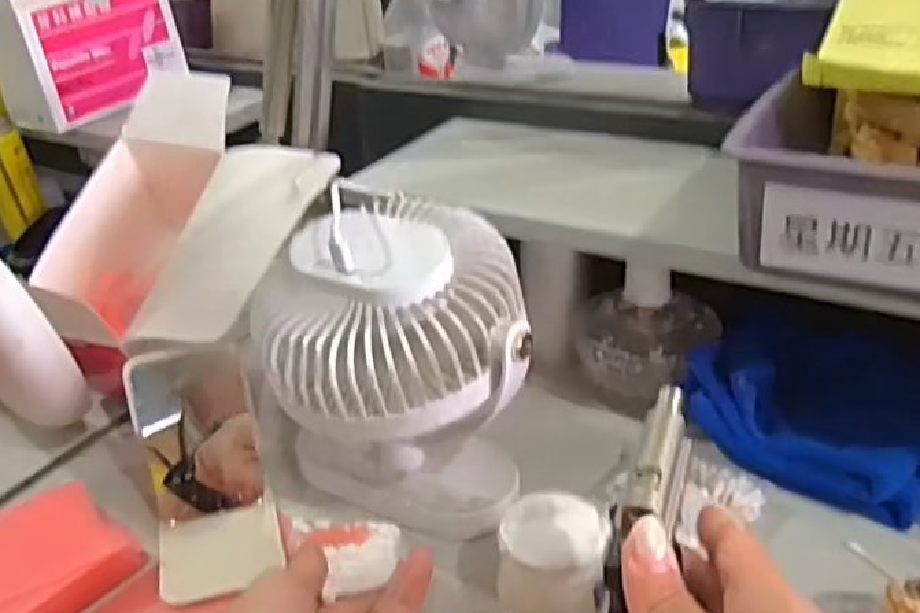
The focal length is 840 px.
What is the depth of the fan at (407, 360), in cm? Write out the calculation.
Opposite edges: (400, 192), (400, 528)
Actual size ≈ 18.4 cm
Size in pixels = 528 - 192 = 336 px
Depth = focal length · actual size / size in pixels = 840 · 18.4 / 336 = 46.0 cm
